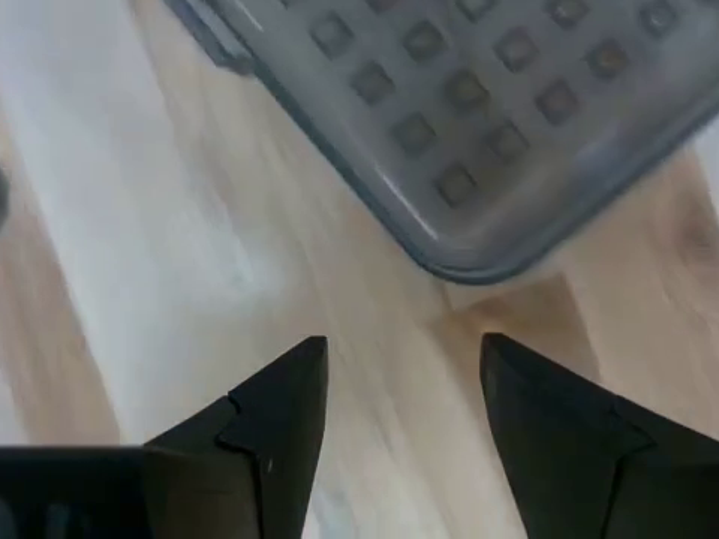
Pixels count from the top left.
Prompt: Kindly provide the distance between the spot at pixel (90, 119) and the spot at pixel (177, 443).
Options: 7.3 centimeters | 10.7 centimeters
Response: 10.7 centimeters

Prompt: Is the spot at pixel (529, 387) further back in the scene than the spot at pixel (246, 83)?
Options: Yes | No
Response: No

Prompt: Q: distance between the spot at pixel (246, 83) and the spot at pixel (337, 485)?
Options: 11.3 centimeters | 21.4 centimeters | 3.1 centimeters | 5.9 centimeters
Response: 11.3 centimeters

